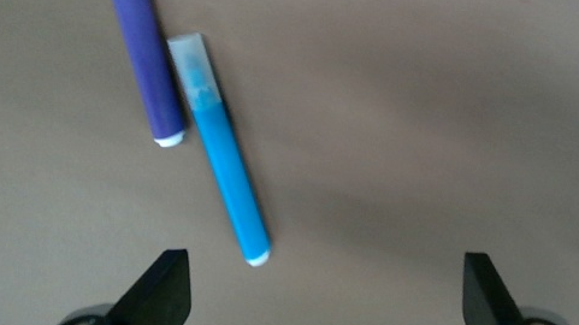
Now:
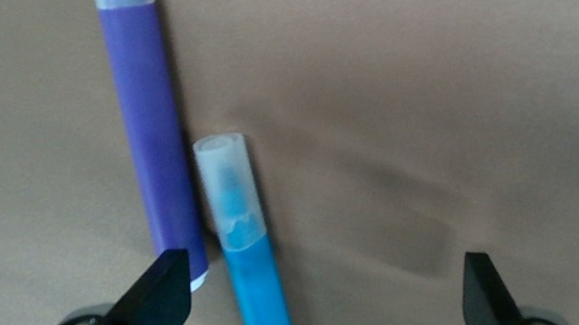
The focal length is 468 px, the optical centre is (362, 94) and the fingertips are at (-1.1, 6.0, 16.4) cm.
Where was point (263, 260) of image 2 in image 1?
[221, 120]
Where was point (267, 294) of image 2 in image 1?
[226, 147]
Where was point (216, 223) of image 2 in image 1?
[185, 91]
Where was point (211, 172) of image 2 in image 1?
[179, 57]
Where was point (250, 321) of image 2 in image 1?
[216, 166]
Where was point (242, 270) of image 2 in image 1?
[206, 125]
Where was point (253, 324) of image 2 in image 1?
[218, 169]
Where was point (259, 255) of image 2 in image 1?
[217, 116]
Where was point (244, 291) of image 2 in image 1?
[209, 141]
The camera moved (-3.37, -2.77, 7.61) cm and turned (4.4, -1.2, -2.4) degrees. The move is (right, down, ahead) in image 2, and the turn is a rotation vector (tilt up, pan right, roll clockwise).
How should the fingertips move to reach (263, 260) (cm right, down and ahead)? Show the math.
In image 1: (221, 120)
Lens distortion: small
With the camera's turn undone = (221, 120) rotated by (-4.4, 1.2, 2.4) degrees = (229, 150)
Shift in y = 150 - 260 = -110 px
Pixels from centre = 150 - 94 = 56 px
Depth = (focal length × move down - pixels from centre × move ahead) / shift = (468 × (-2.77) - 56 × 7.61) / (-110) = (-1296.36 - 426.16) / (-110) = -1722.52 / (-110) = 15.7 cm
Right of the camera = (x - centre x) × depth / focal length = (263 - 362) × 15.7 / 468 = -3.3 cm
Down from the camera = (y - centre y) × depth / focal length = (260 - 94) × 15.7 / 468 = 5.6 cm
From the fingertips = (right, down, depth) - fingertips = (-3.3, 5.6, 15.7) - (-1.1, 6.0, 16.4) = (-2.2, -0.4, -0.7) cm
Would the fingertips close on that exact spot? maybe
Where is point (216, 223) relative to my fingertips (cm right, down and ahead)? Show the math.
In image 1: (185, 91)
Lens distortion: small
With the camera's turn undone = (185, 91) rotated by (-4.4, 1.2, 2.4) degrees = (195, 120)
Shift in y = 120 - 223 = -103 px
Pixels from centre = 120 - 94 = 26 px
Depth = (focal length × move down - pixels from centre × move ahead) / shift = (468 × (-2.77) - 26 × 7.61) / (-103) = (-1296.36 - 197.86) / (-103) = -1494.22 / (-103) = 14.5 cm
Right of the camera = (x - centre x) × depth / focal length = (216 - 362) × 14.5 / 468 = -4.5 cm
Down from the camera = (y - centre y) × depth / focal length = (223 - 94) × 14.5 / 468 = 4.0 cm
From the fingertips = (right, down, depth) - fingertips = (-4.5, 4.0, 14.5) - (-1.1, 6.0, 16.4) = (-3.4, -2.0, -1.9) cm
Would the fingertips close on that exact spot? no
